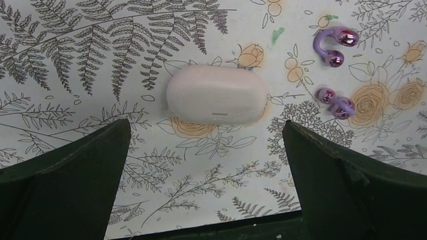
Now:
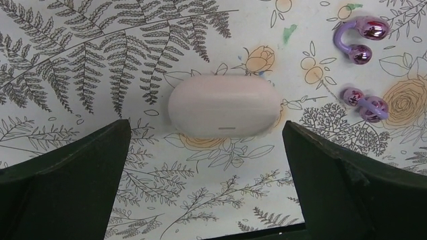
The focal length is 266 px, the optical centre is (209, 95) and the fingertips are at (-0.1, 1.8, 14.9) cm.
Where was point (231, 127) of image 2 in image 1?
[223, 113]
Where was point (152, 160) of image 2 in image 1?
[142, 145]
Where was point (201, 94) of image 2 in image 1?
[199, 81]
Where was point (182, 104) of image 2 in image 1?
[180, 90]
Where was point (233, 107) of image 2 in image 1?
[227, 95]
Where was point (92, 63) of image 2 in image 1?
[98, 46]
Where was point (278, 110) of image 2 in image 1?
[264, 103]
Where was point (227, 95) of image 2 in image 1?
[222, 84]
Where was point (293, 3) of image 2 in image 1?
[282, 9]
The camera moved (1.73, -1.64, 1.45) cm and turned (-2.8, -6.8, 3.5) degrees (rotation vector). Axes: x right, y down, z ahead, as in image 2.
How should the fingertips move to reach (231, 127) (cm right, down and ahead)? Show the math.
Match in image 1: (223, 113)
Lens distortion: small
With the camera's turn undone = (223, 113) rotated by (2.8, 6.8, -3.5) degrees = (256, 98)
Shift in y = 98 - 127 = -29 px
Pixels from centre = 98 - 95 = 3 px
Depth = (focal length * move down - pixels from centre * move ahead) / shift = (266 * (-1.64) - 3 * 1.45) / (-29) = (-436.24 - 4.35) / (-29) = -440.59 / (-29) = 15.2 cm
Right of the camera = (x - centre x) * depth / focal length = (231 - 209) * 15.2 / 266 = 1.3 cm
Down from the camera = (y - centre y) * depth / focal length = (127 - 95) * 15.2 / 266 = 1.8 cm
Offset = (right, down, depth) - fingertips = (1.3, 1.8, 15.2) - (-0.1, 1.8, 14.9) = (1.4, 0.0, 0.3) cm
Would closing now pinch that exact spot? yes
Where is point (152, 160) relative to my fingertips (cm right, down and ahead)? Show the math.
Match in image 1: (142, 145)
Lens distortion: small
With the camera's turn undone = (142, 145) rotated by (2.8, 6.8, -3.5) degrees = (178, 134)
Shift in x = 178 - 152 = 26 px
Pixels from centre = 178 - 209 = -31 px
Depth = (focal length * move right - pixels from centre * move ahead) / shift = (266 * 1.73 - (-31) * 1.45) / 26 = (460.18 - (-44.95)) / 26 = 505.13 / 26 = 19.4 cm
Right of the camera = (x - centre x) * depth / focal length = (152 - 209) * 19.4 / 266 = -4.2 cm
Down from the camera = (y - centre y) * depth / focal length = (160 - 95) * 19.4 / 266 = 4.7 cm
Offset = (right, down, depth) - fingertips = (-4.2, 4.7, 19.4) - (-0.1, 1.8, 14.9) = (-4.1, 2.9, 4.5) cm
Would closing now pinch that exact spot? no
